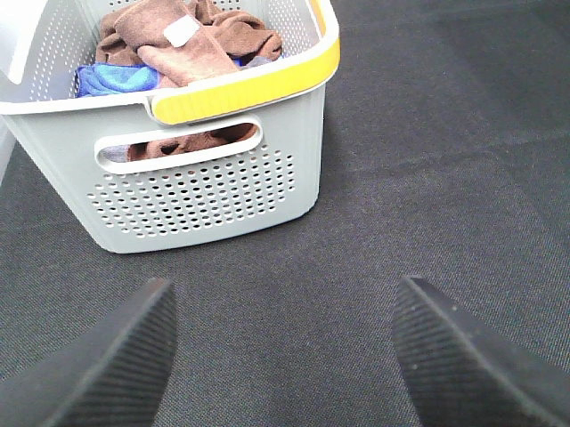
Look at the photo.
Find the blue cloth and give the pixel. (117,75)
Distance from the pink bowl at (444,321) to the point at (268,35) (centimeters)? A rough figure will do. I don't see a pink bowl.
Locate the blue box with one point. I can't tell, because I don't see any blue box.
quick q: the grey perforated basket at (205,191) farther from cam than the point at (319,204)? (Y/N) N
